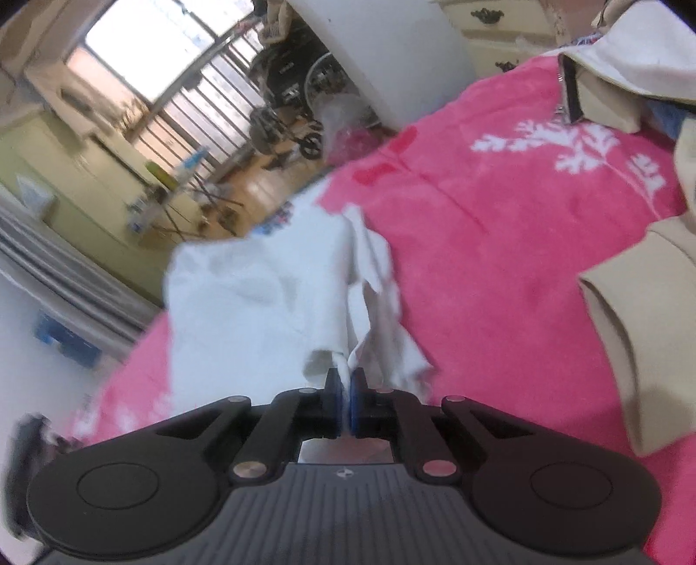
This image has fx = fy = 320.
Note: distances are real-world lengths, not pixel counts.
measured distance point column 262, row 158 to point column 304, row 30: 143.6 centimetres
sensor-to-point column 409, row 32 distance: 89.2 centimetres
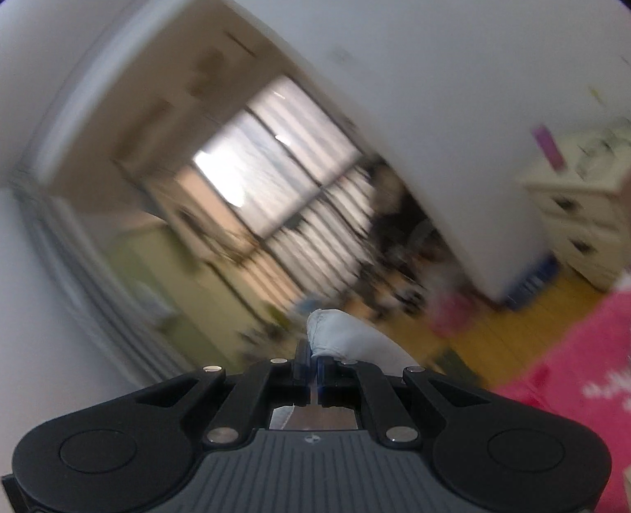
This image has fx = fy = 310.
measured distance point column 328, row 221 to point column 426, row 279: 144.1 centimetres
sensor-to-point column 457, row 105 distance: 105.6 centimetres
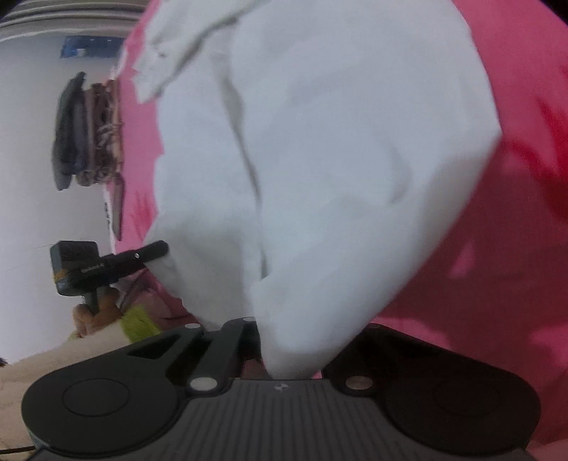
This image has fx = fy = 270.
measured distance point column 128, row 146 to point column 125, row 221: 18.5 centimetres
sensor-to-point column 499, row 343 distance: 11.9 centimetres
